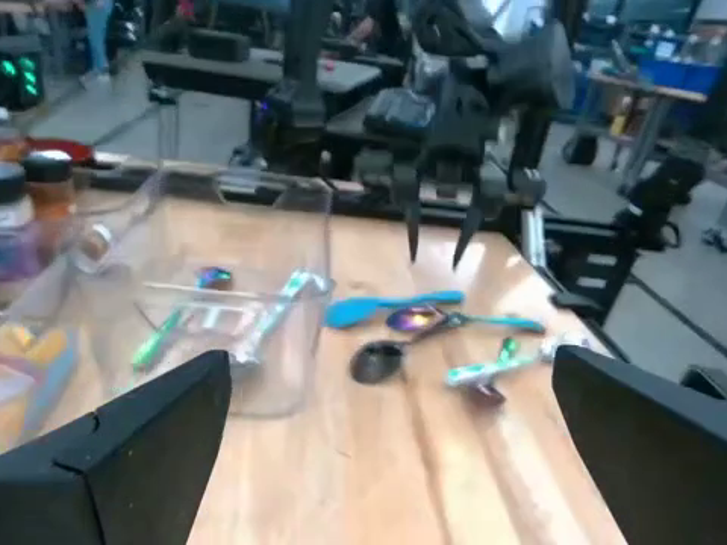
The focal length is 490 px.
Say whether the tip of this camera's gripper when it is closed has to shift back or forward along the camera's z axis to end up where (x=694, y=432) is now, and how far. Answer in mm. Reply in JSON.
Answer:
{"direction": "back", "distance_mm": 40}

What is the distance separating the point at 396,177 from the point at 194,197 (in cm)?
37.0

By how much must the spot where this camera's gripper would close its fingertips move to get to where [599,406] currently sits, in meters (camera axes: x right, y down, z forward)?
(0.038, 0.004, -0.019)

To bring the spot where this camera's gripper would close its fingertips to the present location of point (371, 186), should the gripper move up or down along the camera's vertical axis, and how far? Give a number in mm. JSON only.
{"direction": "up", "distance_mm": 110}

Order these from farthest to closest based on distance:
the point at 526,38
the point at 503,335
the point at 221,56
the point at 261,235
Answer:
the point at 221,56 > the point at 261,235 > the point at 503,335 > the point at 526,38

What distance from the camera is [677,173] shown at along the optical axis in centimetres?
76.6

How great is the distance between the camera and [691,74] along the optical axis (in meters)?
3.598

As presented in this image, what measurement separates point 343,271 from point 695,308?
2.707 meters

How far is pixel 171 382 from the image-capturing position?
85mm

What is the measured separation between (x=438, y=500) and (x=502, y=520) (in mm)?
40

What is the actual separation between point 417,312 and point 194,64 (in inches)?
32.55

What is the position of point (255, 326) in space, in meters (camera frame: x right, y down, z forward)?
(-0.072, 0.036, 0.323)

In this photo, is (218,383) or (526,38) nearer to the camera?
(218,383)

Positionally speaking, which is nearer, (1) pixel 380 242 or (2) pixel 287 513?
(2) pixel 287 513

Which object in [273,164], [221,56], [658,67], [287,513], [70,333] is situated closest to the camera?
[287,513]

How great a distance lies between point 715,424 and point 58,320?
1.162 ft

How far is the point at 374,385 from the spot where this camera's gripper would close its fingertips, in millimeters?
300

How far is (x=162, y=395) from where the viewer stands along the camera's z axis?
3.12 inches

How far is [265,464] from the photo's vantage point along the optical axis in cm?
31.3

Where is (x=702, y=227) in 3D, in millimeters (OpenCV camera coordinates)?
(2650, -350, 3929)

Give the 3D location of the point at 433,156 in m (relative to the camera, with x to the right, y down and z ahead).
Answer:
(0.065, -0.108, 0.463)

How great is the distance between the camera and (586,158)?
4.873 meters

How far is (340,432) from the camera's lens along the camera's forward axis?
13.78 inches

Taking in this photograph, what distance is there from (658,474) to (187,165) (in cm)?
83.2

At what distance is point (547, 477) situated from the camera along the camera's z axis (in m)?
0.341

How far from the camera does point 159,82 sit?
3.469ft

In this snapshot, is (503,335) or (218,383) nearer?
(218,383)
